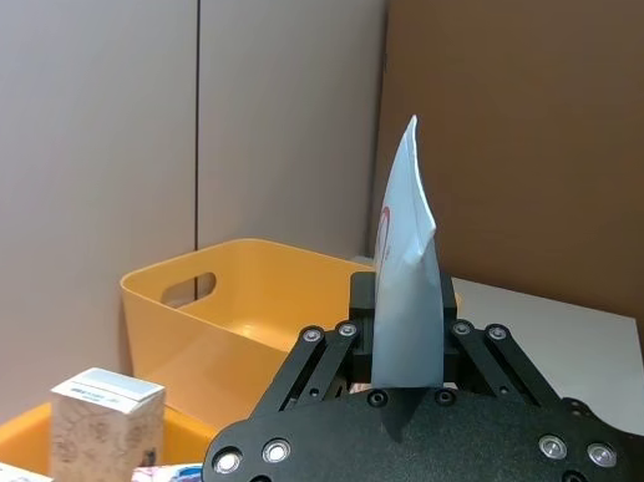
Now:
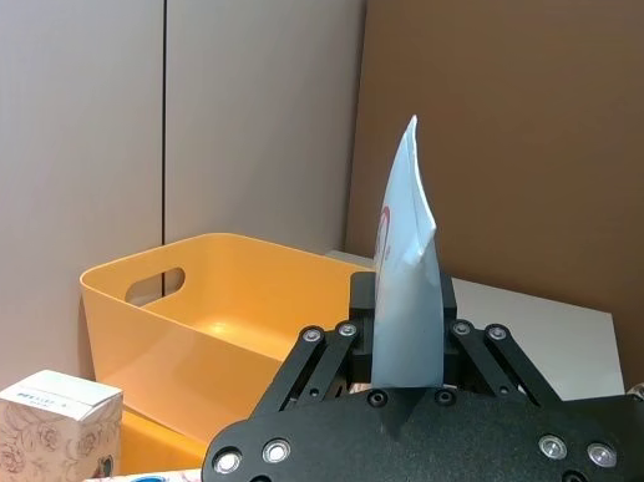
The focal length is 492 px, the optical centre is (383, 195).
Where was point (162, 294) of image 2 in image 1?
[195, 297]
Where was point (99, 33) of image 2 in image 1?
[138, 51]
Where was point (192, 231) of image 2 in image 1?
[223, 236]
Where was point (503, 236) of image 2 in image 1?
[524, 241]
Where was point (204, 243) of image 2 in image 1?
[234, 248]
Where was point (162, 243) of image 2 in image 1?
[195, 248]
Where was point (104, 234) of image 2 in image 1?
[141, 240]
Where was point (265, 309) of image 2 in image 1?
[292, 312]
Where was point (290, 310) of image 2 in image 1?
[316, 313]
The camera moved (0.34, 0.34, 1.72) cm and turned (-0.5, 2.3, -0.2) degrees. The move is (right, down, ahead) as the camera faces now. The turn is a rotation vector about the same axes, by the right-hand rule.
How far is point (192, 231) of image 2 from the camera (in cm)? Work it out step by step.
Match in image 1: (223, 236)
Lens distortion: small
Without the rotation = (223, 236) rotated by (0.5, -2.3, 0.2) degrees = (201, 232)
Parallax in x = 201 - 192 = 9 px, too small to triangulate
Depth by eye ≈ 57.7 cm
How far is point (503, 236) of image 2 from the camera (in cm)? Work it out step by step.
Match in image 1: (524, 241)
Lens distortion: small
Without the rotation = (524, 241) rotated by (0.5, -2.3, 0.2) degrees = (503, 237)
Parallax in y = 237 - 236 = 1 px, too small to triangulate
Depth by eye ≈ 83.7 cm
